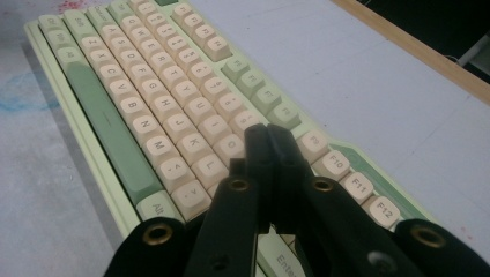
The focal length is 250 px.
**Question:** If this photo were rotated a quarter turn anticlockwise, which part would the green space bar end up in, top or bottom?
**Answer:** bottom

**Question:** Which vertical rule-of-thirds line is the keyboard located at (164,92) nearer to: right or left?
**Answer:** left

**Question:** Would cropping away the right half of this picture keep the green space bar in view?
**Answer:** yes

